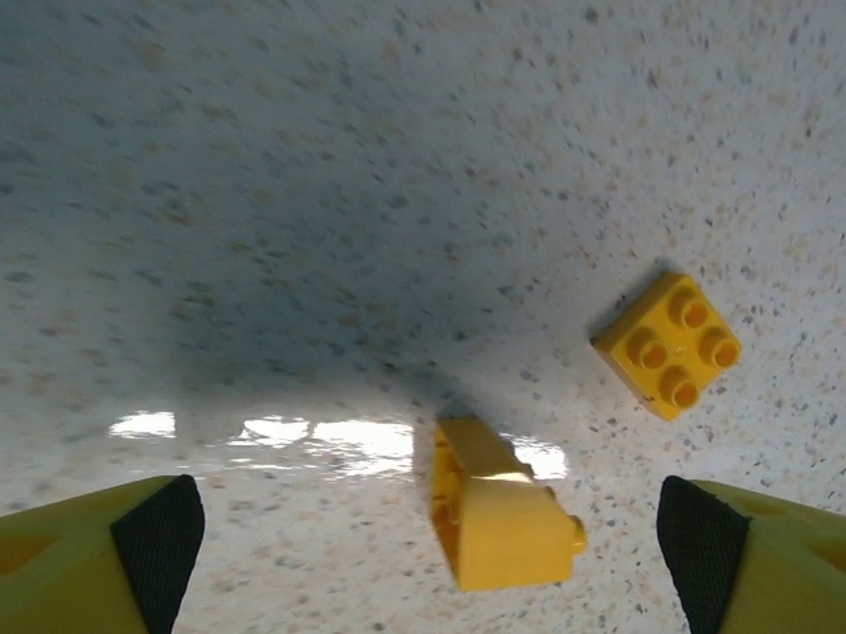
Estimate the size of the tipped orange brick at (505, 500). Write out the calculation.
True size ≈ 3.5 cm
Edge pixels: (498, 437), (515, 585)
Size in pixels = √((515 - 498)² + (585 - 437)²) = 149 px
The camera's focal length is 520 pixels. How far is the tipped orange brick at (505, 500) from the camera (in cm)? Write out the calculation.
Depth = focal length · true size / size in pixels = 520 · 3.5 / 149 = 12.2 cm
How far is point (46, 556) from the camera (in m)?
0.065
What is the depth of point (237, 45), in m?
0.118
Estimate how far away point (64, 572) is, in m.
0.060
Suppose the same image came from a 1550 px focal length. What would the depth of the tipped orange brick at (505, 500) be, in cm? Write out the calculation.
Depth = focal length · true size / size in pixels = 1550 · 3.5 / 149 = 36.4 cm
